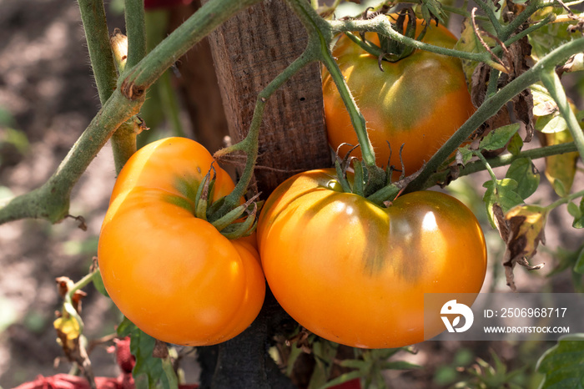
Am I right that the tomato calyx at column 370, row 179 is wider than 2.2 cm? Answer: yes
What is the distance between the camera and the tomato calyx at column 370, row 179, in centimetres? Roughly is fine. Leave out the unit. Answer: 38
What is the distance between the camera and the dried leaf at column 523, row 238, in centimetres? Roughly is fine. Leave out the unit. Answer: 35
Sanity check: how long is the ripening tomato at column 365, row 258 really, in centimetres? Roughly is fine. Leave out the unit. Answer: 10
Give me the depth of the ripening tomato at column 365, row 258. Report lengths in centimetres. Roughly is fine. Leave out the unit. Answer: 36
